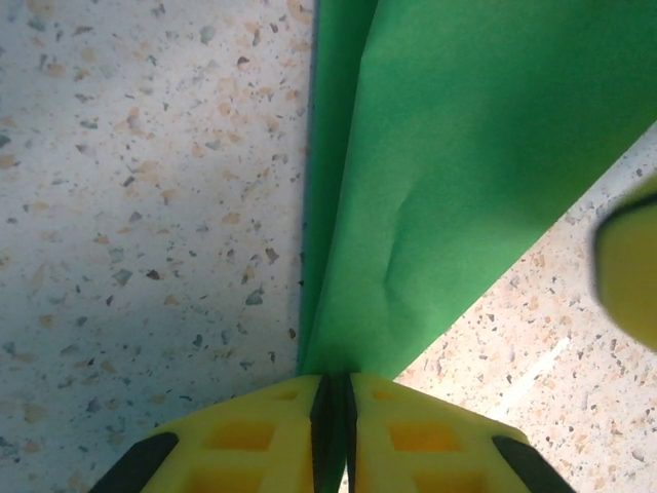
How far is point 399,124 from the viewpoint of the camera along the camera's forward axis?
8.5 cm

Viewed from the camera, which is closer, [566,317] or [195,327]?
[195,327]

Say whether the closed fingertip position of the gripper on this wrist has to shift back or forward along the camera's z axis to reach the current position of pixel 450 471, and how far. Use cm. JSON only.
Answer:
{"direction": "back", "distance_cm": 3.6}

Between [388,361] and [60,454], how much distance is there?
0.07 metres

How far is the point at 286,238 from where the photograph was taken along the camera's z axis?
0.09 meters

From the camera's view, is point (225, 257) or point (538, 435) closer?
point (225, 257)

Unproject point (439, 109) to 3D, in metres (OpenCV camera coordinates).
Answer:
(0.024, -0.030, 0.086)

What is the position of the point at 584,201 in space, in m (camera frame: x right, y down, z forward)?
(0.071, -0.012, 0.110)

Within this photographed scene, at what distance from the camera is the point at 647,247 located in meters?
0.05

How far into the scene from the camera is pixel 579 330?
11.4 cm

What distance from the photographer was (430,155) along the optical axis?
0.09 m

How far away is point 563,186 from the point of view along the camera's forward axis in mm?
96

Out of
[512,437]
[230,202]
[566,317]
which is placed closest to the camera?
[512,437]

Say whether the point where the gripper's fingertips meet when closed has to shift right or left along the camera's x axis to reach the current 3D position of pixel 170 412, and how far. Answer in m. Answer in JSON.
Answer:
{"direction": "left", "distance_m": 0.035}

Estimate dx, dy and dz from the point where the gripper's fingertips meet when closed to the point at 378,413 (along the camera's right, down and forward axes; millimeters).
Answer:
(8, -5, -23)

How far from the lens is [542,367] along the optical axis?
11.2 centimetres

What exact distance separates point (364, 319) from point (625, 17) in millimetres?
91

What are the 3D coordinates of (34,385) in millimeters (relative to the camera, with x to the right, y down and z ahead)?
(-57, 27, 76)

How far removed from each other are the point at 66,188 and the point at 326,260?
5.3cm

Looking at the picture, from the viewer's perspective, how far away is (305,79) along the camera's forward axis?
0.09m

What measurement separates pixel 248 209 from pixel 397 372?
0.172ft

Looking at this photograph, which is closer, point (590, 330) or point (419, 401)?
point (419, 401)

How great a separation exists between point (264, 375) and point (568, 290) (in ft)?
0.28

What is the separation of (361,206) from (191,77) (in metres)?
0.04

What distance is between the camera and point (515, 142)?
9.1cm

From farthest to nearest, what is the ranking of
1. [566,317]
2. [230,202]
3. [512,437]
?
1. [566,317]
2. [230,202]
3. [512,437]

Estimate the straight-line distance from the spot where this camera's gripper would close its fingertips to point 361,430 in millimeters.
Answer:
29
